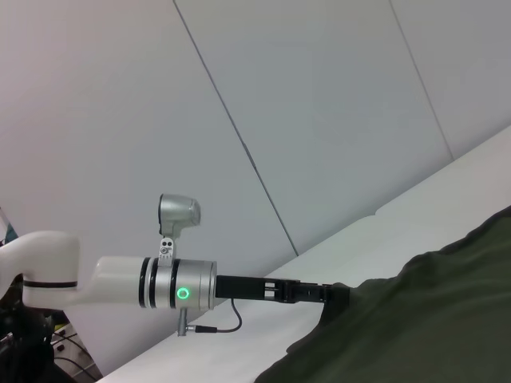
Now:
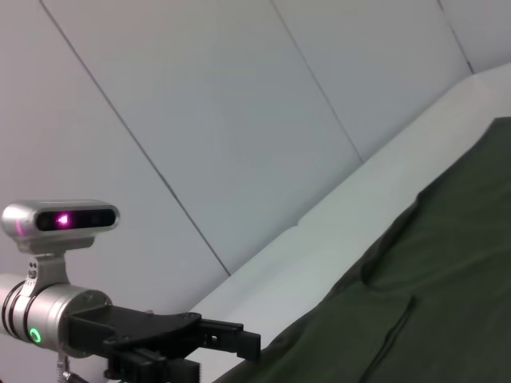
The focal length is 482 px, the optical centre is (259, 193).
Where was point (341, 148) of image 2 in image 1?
[432, 141]
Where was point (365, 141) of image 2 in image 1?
[459, 138]
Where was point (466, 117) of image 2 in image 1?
out of view
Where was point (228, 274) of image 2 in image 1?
[296, 254]
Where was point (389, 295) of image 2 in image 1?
[483, 298]
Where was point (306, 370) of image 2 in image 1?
[382, 360]
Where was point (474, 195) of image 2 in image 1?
out of view
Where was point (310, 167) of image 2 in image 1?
[395, 158]
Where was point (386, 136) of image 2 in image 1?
[483, 136]
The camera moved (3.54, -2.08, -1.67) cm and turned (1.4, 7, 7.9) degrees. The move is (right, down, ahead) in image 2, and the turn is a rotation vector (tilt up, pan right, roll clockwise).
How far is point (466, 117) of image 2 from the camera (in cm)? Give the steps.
Same point in image 1: out of view, so can't triangulate
Estimated depth ~ 91.2 cm
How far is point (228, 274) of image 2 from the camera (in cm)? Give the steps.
Same point in image 1: (296, 254)
Lens distortion: small
Corrected for the turn = (296, 254) rotated by (-1.4, -7, -7.9) degrees = (246, 264)
Parallax in x = 246 - 228 = 18 px
Pixels from centre = 246 - 259 = -13 px
Depth = (focal length * move right - pixels from centre * move ahead) / parallax = (482 * 3.54 - (-13) * (-1.67)) / 18 = (1706.28 - 21.71) / 18 = 1684.57 / 18 = 93.6 cm
